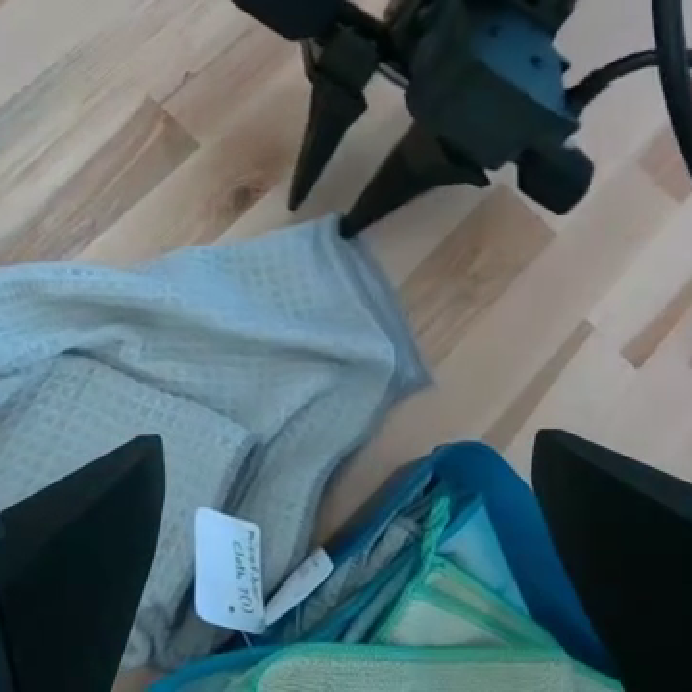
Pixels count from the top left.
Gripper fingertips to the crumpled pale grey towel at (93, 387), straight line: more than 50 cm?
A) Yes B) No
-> B) No
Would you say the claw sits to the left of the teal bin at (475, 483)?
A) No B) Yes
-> B) Yes
